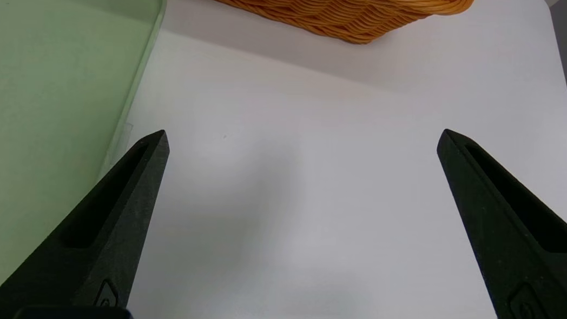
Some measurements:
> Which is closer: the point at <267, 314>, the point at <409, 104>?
The point at <267, 314>.
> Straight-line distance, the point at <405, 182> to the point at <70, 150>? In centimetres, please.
Approximately 24.0 centimeters.
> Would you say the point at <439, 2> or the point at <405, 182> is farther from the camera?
The point at <405, 182>.
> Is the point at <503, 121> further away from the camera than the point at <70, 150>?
Yes.
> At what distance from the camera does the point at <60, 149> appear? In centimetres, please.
Approximately 21.6 centimeters.
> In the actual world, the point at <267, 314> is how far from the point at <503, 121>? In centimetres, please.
Approximately 27.8 centimeters.
